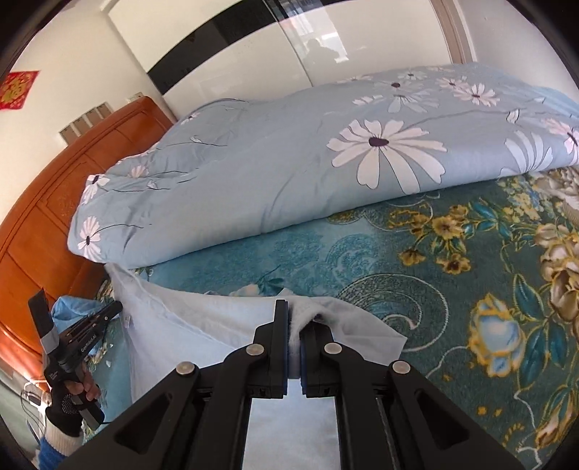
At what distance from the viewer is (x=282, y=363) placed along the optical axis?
0.260 ft

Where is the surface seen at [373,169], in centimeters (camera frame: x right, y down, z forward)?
(12.0, -11.2, 28.2)

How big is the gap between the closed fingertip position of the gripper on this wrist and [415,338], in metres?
0.14

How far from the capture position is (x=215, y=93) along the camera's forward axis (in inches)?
49.52

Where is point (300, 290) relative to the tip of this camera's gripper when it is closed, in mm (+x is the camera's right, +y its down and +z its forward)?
(15, 17, 154)

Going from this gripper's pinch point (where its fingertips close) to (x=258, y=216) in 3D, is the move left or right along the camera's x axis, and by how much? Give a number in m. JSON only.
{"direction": "left", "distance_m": 0.051}

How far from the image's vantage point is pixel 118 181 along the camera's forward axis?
65.0cm

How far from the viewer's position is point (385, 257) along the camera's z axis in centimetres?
25.3

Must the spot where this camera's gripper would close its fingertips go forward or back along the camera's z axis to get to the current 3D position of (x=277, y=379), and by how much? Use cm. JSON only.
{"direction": "back", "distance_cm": 5.8}

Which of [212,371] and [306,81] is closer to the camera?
[212,371]

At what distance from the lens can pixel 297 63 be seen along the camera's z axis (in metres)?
1.05

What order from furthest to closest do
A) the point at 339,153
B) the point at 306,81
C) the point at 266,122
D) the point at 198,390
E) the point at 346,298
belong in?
the point at 306,81
the point at 266,122
the point at 339,153
the point at 346,298
the point at 198,390

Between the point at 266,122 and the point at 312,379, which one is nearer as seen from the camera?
the point at 312,379

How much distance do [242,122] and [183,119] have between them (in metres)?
0.46

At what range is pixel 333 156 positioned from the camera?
34.1cm

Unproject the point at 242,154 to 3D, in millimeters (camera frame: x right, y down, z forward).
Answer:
(-129, -265, 577)

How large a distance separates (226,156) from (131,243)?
0.41 m

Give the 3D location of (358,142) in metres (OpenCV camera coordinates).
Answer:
(0.121, -0.183, 0.338)

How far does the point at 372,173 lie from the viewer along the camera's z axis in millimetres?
283

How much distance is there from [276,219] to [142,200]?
1.968 ft

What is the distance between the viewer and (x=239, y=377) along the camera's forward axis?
0.07 m

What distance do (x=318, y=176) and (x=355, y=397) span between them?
0.31 metres

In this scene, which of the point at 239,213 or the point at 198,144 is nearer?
the point at 239,213

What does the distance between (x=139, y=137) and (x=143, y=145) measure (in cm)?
7.1

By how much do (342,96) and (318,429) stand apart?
89.0cm

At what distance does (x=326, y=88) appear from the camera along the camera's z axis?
835 mm

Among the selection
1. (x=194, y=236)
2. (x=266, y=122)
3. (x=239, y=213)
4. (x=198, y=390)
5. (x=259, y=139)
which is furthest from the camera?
(x=266, y=122)
